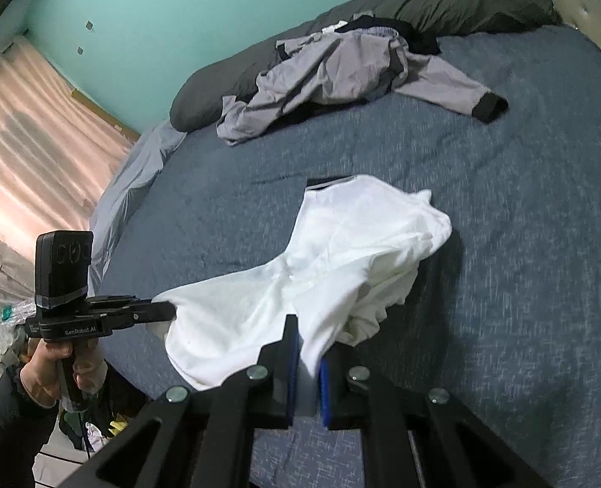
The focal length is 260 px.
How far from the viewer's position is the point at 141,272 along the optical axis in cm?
72.8

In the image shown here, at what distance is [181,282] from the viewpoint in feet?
1.89

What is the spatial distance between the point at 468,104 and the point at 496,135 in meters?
0.09

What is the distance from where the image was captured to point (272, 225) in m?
0.49

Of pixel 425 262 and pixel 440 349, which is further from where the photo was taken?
pixel 425 262

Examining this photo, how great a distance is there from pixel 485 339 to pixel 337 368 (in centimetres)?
22.9

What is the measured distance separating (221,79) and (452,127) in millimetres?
1041

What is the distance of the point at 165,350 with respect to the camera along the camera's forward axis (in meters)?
0.48

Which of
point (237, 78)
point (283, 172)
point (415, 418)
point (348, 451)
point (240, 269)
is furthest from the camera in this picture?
point (237, 78)

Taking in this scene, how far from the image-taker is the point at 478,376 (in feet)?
0.63

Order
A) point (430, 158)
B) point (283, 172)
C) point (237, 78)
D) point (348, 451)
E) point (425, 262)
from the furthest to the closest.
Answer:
point (237, 78)
point (283, 172)
point (430, 158)
point (425, 262)
point (348, 451)

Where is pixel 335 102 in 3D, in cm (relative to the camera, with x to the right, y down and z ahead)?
(8.5, -35.7, 57.9)

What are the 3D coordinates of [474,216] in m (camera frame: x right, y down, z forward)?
(0.232, -0.040, 0.291)

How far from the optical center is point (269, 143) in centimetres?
68.4

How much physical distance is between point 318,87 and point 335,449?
0.70 m

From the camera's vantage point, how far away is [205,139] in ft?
3.50

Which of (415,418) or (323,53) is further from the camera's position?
(323,53)

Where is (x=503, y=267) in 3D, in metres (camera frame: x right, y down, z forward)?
(0.240, 0.025, 0.237)

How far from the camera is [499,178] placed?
11.45 inches

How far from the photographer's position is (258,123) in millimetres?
680

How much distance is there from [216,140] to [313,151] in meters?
0.60

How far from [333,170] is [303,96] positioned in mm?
264

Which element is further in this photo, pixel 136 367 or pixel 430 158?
pixel 136 367
